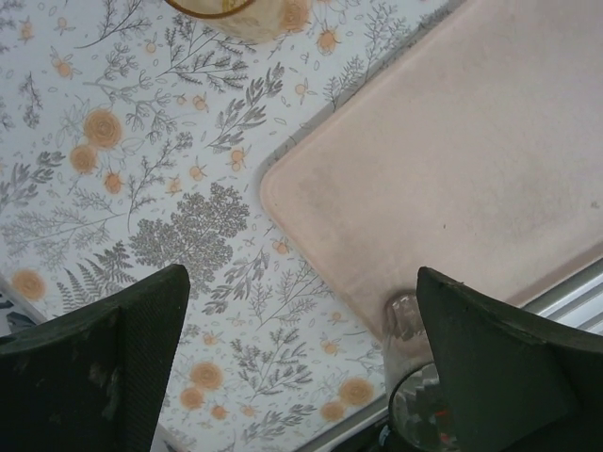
What depth does the camera see point (330, 228) at?
(1) 179 millimetres (2) 1732 millimetres (3) 381 millimetres (4) 812 millimetres
-> 3
What depth does the camera see point (256, 425) at?
(1) 855 millimetres (2) 465 millimetres
-> 2
What depth does the camera see point (253, 167) at?
(1) 570 millimetres (2) 870 millimetres (3) 245 millimetres (4) 374 millimetres
-> 4
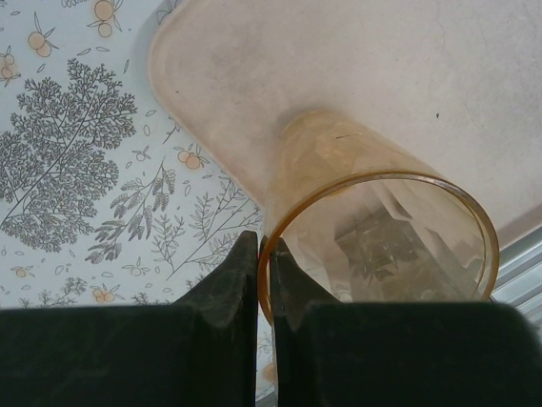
What depth does the camera see point (311, 291) at?
(1) 52 millimetres (2) 91 millimetres
-> 2
What depth does the camera see point (59, 70) at?
(1) 231 millimetres (2) 414 millimetres
-> 1
What depth does the camera see point (17, 31) at?
(1) 220 millimetres (2) 457 millimetres
-> 1
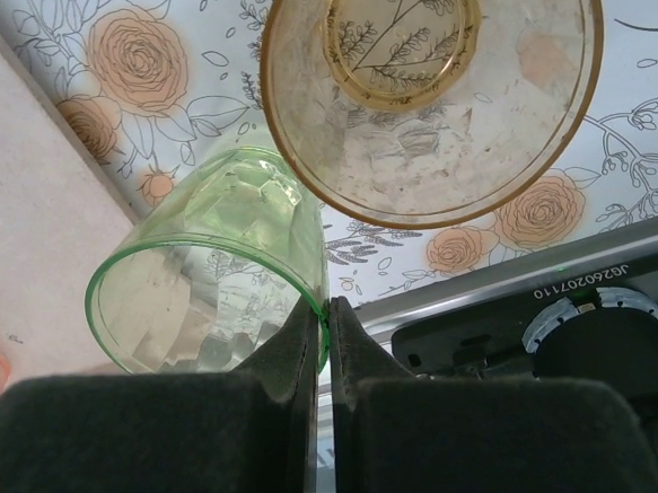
What depth does the camera see point (203, 117) at?
(1) 378 millimetres (2) 183 millimetres
-> 2
What depth does the camera see point (154, 12) at?
(1) 161 millimetres (2) 278 millimetres
-> 1
What depth does the camera see point (248, 47) at?
(1) 296 millimetres (2) 167 millimetres (3) 528 millimetres
-> 2
